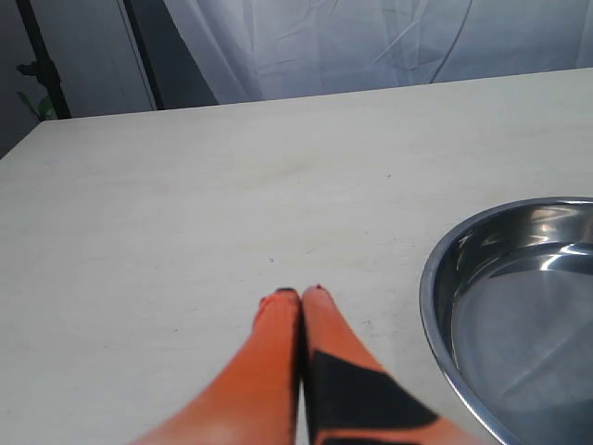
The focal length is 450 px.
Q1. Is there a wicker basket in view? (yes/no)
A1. No.

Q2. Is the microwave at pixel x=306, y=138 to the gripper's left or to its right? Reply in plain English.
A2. This image doesn't seem to have a microwave in it.

